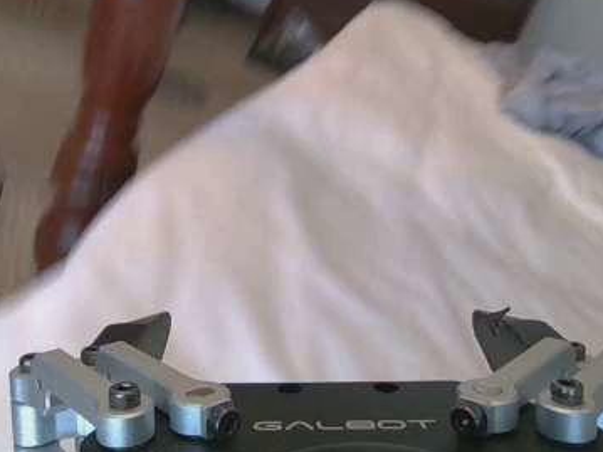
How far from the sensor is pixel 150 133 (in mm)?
2035

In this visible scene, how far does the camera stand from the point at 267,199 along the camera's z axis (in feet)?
1.73

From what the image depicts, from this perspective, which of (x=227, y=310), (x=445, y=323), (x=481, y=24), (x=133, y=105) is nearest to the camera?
(x=227, y=310)

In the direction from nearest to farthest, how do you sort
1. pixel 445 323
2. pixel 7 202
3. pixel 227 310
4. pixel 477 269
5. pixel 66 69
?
pixel 227 310 → pixel 445 323 → pixel 477 269 → pixel 7 202 → pixel 66 69

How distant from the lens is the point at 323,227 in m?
0.53

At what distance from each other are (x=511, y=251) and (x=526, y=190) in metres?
0.17

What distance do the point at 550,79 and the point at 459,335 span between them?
89.2cm

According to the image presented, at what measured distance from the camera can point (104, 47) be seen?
715mm

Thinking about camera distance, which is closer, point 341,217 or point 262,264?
point 262,264

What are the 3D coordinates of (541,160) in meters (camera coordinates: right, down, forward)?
(0.343, -0.094, 0.945)

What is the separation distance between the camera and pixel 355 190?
2.058 feet

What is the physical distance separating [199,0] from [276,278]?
347.7 centimetres

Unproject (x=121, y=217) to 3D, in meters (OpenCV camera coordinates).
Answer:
(-0.119, -0.006, 0.443)

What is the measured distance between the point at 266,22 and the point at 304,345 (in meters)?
2.98

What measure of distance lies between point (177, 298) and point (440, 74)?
95.3 cm

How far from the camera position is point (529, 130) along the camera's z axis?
107.7 cm

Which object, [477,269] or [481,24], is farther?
[481,24]

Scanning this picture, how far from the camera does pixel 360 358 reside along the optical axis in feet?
1.32

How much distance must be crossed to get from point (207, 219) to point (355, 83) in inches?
19.74

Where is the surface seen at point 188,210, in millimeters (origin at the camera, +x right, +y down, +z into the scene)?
(-77, -11, 461)

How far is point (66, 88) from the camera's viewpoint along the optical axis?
2.05m

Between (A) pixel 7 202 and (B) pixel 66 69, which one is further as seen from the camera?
(B) pixel 66 69

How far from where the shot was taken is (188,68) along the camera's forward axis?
265.3 cm
